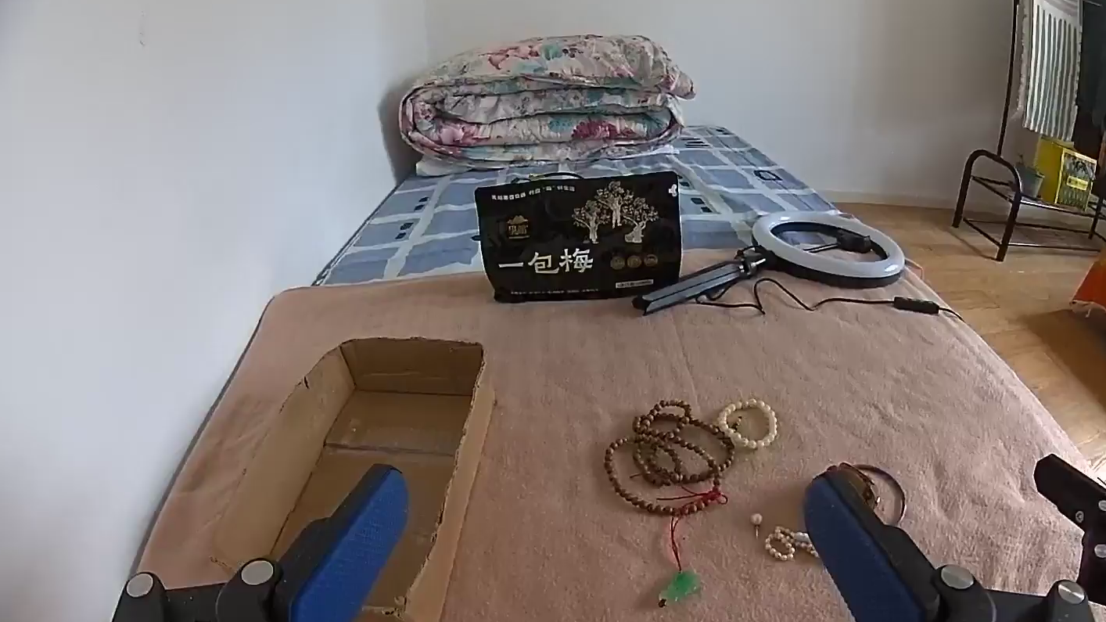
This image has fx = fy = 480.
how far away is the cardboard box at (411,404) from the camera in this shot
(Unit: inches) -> 17.3 in.
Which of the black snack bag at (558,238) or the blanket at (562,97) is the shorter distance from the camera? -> The black snack bag.
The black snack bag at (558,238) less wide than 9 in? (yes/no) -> Yes.
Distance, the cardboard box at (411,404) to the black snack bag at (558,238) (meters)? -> 0.253 m.
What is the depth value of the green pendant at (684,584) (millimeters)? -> 292 mm.
